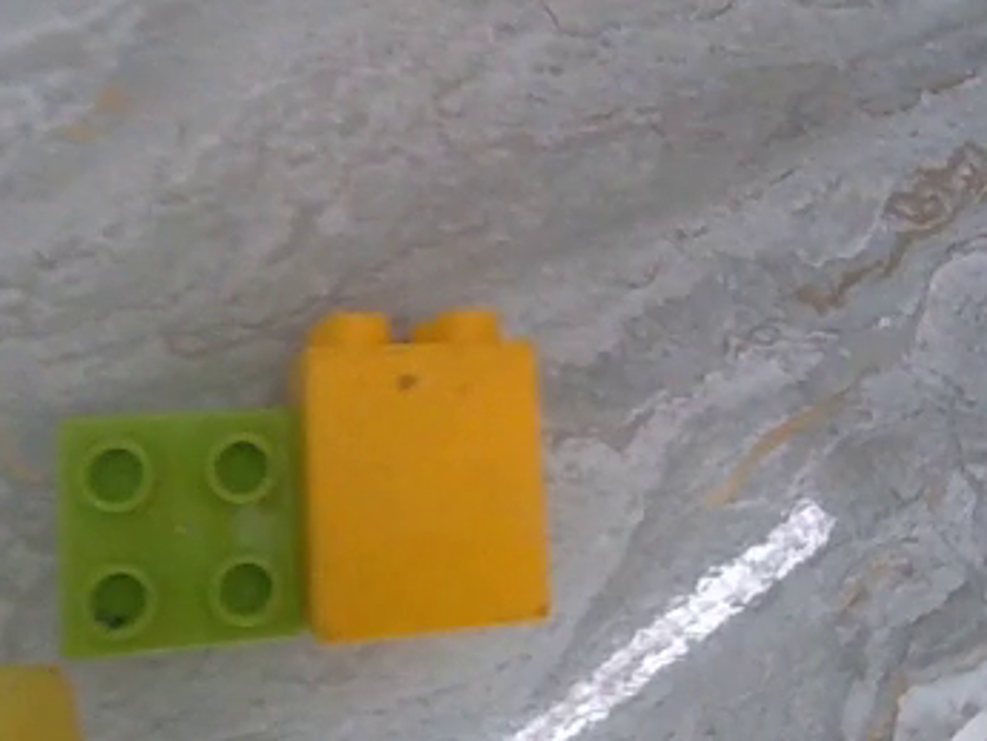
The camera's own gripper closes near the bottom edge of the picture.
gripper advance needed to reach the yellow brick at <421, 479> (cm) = 6
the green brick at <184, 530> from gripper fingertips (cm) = 7
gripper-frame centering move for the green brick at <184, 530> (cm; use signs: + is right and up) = -5, -2
